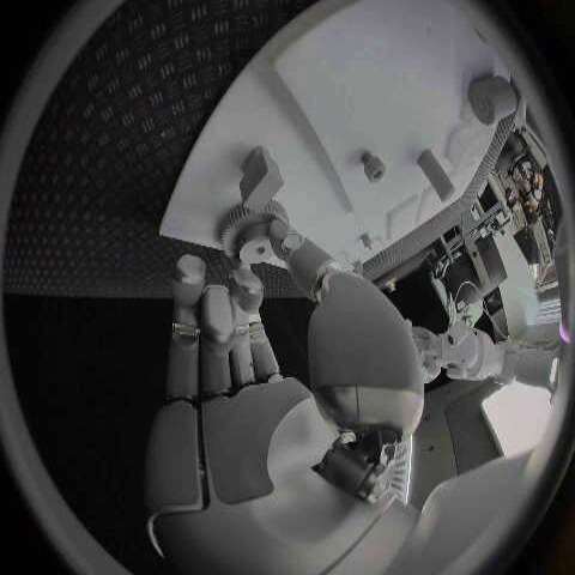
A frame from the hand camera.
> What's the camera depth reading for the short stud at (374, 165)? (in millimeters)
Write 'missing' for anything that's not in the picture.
80
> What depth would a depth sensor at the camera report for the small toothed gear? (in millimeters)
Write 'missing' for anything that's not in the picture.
111
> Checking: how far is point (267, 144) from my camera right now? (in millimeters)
79
